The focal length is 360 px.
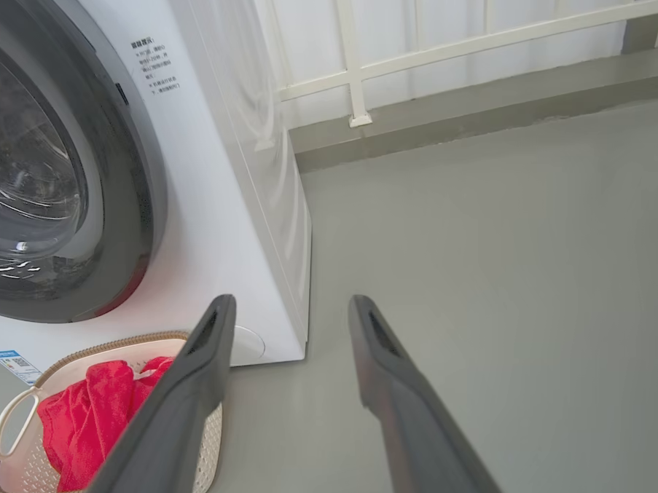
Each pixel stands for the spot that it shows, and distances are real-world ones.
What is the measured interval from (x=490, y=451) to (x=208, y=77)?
54.1 cm

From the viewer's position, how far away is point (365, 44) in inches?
48.01

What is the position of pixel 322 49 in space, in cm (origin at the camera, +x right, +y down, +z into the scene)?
(-2.5, -63.4, 121.5)

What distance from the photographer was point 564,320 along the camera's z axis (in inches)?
23.10

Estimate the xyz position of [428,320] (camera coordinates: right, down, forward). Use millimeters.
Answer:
(171, 131, 638)

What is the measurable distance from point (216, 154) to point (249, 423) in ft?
1.340

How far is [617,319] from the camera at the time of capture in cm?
57.2

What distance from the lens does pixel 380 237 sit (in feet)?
2.835

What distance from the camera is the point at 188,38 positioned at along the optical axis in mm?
324

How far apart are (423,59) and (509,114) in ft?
1.052

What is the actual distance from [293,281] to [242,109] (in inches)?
10.67

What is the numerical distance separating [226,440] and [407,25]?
1261 millimetres

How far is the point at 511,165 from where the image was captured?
100.4 cm

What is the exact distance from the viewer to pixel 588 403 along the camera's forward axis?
0.478 m

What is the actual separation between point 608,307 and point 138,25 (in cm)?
72.1

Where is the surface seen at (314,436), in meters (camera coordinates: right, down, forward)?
(-0.020, 0.277, 0.499)

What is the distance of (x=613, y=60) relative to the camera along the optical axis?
1.246 m

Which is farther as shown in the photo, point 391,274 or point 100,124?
point 391,274

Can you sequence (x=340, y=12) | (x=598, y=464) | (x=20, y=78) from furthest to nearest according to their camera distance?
(x=340, y=12) → (x=598, y=464) → (x=20, y=78)

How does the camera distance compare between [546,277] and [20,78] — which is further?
[546,277]

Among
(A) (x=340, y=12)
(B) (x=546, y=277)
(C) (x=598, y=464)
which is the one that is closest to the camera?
(C) (x=598, y=464)

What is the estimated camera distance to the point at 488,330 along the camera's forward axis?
1.964ft

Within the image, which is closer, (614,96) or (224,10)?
(224,10)
